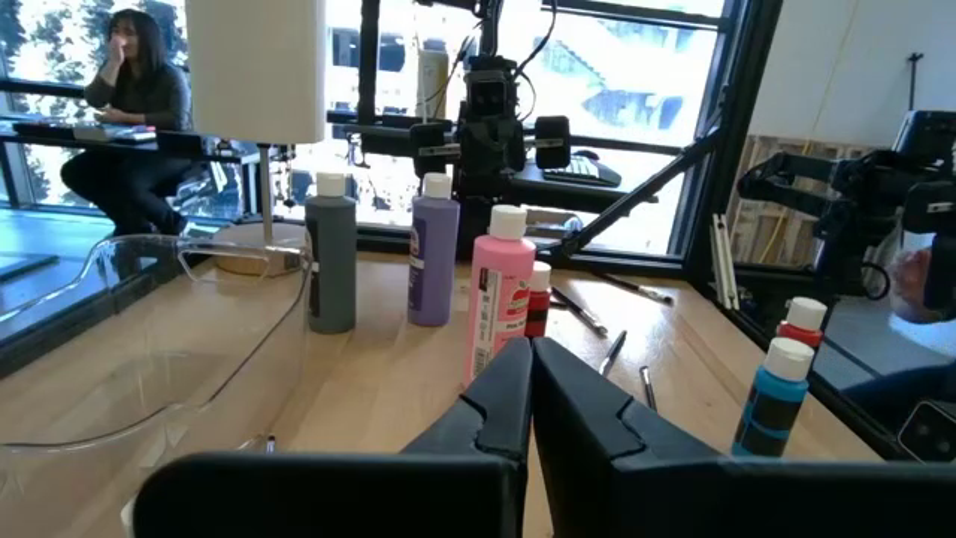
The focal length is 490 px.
Query: Which direction should a lid resting on the pink bottle at column 502, row 260 be shifted in the image to cover the grey bottle at column 330, row 208 instead, left or right?
Result: left
Query: Seen from the camera, in which direction would pushing the grey bottle at column 330, row 208 sideways first bring it nearer to the pink bottle at column 502, row 260: left or right?
Result: right
